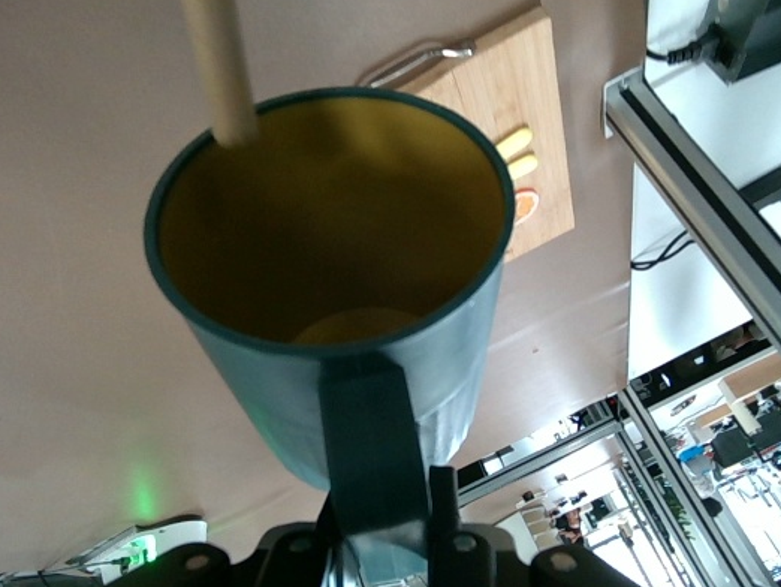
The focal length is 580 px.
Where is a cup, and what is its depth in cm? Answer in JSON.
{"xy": [337, 282], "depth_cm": 20.2}
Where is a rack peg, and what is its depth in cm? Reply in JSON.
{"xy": [214, 42], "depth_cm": 11.8}
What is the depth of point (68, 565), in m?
1.070
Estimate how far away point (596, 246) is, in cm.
82.9
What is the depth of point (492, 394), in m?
1.226
